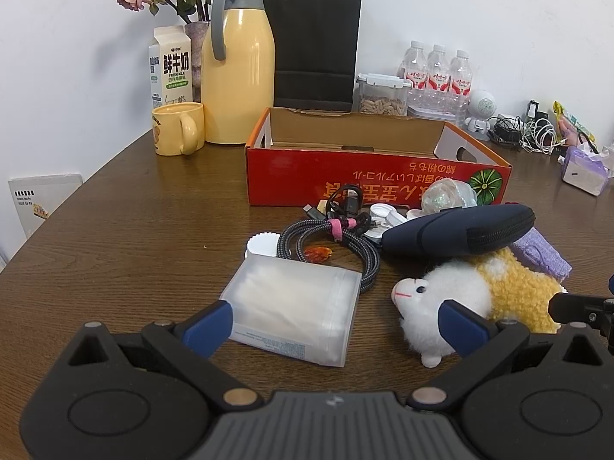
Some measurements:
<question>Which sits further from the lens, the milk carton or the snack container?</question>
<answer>The snack container</answer>
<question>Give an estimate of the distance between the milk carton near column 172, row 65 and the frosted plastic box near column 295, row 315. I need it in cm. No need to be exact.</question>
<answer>59 cm</answer>
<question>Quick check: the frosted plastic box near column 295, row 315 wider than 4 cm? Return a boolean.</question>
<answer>True</answer>
